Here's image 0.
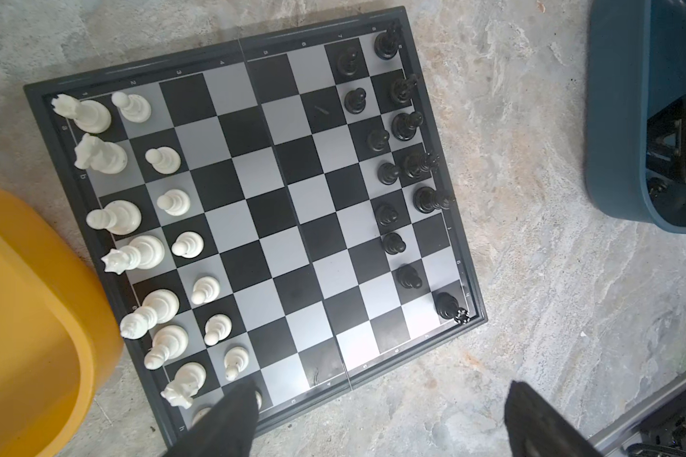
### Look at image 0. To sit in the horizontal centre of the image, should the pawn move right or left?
right

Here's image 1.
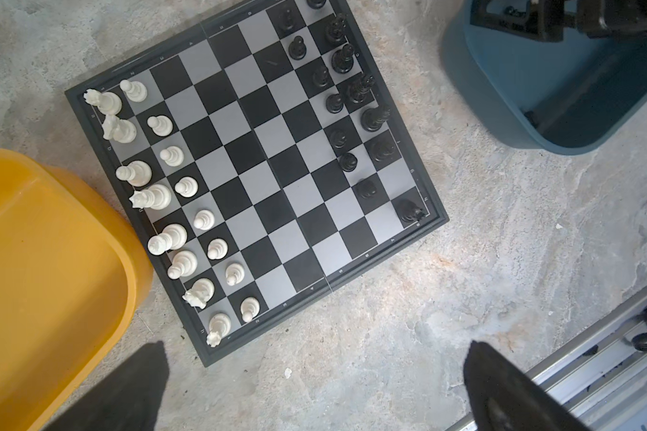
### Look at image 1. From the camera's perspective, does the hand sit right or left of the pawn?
right

